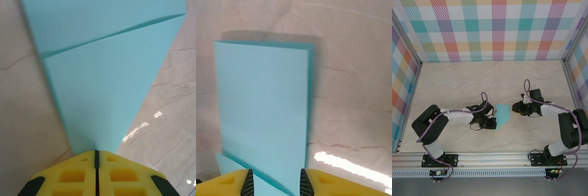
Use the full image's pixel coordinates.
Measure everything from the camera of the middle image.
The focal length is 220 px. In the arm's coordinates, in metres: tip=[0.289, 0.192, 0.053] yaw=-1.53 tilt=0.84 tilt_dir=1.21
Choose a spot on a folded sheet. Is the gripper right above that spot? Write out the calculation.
Folded sheet: pixel (264, 101)
Spot straight below the gripper: (334, 149)
Offset right in the picture ≈ -0.055 m
Offset up in the picture ≈ 0.020 m
Picture right, in the arm's axes = (cos(yaw), sin(yaw)) = (cos(-1.53), sin(-1.53)) = (0.041, -0.999)
Picture up, in the arm's axes = (-sin(yaw), cos(yaw)) = (0.999, 0.041)
Move = offset right × picture right + offset up × picture up = -0.055 × (0.041, -0.999) + 0.020 × (0.999, 0.041) = (0.018, 0.056) m
New position = tip + move = (0.289, 0.192) + (0.018, 0.056) = (0.307, 0.248) m
Length of the move = √(0.018² + 0.056²) = 0.059 m
Lined up (within 0.02 m)? 0.059 ≥ 0.02, so no
